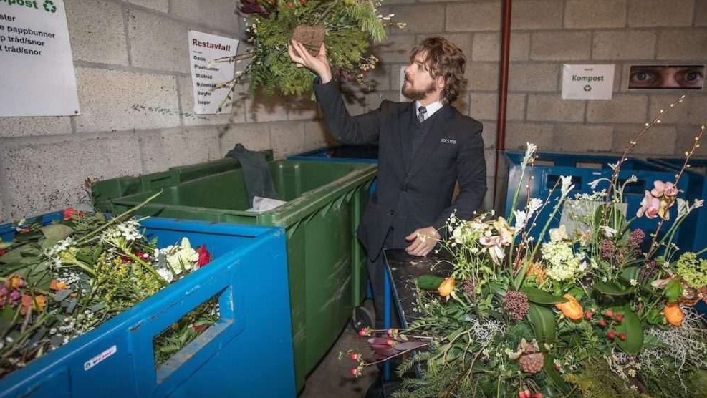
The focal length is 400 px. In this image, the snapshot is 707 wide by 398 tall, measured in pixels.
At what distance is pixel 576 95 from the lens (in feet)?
11.9

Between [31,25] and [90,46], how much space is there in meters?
0.23

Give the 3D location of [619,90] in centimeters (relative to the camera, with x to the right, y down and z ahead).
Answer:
(239, -97, 352)

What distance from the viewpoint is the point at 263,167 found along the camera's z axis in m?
2.49

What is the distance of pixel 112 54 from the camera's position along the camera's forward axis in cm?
181

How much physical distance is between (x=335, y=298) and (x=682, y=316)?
1683 mm

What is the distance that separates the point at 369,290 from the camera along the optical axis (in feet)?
9.52

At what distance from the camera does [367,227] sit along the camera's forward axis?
2182mm

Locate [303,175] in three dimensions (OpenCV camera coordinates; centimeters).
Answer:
(-35, -16, 279)

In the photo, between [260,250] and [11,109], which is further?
[11,109]

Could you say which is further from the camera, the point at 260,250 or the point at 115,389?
the point at 260,250

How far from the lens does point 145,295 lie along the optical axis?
1.06 metres

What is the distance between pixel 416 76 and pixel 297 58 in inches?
25.4

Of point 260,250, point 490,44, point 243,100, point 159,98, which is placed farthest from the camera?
point 490,44

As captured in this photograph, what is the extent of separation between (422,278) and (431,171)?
103 centimetres

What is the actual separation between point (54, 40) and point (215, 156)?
1.01 m

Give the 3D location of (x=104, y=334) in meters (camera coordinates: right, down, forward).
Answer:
(-0.42, 0.23, 0.69)

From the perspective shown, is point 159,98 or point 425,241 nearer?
point 425,241

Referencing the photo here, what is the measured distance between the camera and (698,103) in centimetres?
338

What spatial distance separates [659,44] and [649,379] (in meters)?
3.66

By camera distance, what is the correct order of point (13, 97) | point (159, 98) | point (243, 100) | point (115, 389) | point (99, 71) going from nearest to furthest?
1. point (115, 389)
2. point (13, 97)
3. point (99, 71)
4. point (159, 98)
5. point (243, 100)

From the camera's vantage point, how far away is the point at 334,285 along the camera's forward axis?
7.34 feet

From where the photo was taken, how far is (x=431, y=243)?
173 cm
